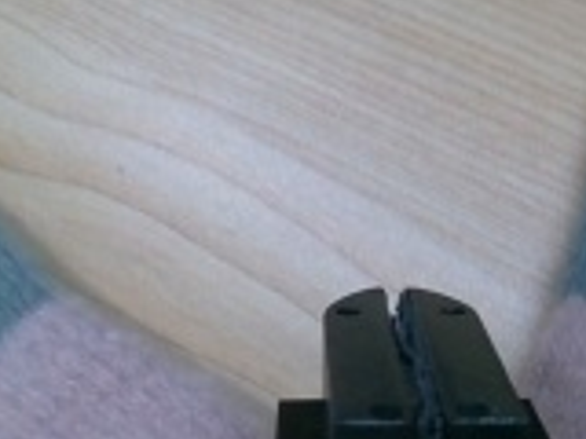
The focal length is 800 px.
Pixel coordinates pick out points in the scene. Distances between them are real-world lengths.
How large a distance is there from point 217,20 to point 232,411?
0.09 metres

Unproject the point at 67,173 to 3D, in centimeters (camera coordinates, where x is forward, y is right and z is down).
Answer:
(16.0, -4.4, -0.9)

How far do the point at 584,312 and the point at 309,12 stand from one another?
8.5cm

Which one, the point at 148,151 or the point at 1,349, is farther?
the point at 148,151

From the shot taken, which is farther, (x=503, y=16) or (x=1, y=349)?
(x=503, y=16)

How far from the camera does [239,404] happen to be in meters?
0.13

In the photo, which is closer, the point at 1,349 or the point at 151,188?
the point at 1,349

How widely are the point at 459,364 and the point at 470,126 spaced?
0.08m

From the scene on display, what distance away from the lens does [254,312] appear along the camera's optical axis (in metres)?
0.14

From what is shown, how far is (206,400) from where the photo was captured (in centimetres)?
12.0

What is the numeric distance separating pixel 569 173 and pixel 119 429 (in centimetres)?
9.3

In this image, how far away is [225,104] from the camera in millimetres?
164

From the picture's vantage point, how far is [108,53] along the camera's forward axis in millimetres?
173

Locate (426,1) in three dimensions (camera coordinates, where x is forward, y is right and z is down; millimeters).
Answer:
(171, 28, -45)

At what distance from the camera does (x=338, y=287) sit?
0.14 metres

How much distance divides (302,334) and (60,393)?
0.136 feet

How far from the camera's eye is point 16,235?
15.4 cm

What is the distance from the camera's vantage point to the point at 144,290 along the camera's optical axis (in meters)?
0.15

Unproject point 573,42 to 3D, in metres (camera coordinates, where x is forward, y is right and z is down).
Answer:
(0.163, 0.057, -0.036)

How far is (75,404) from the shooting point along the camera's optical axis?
0.12m
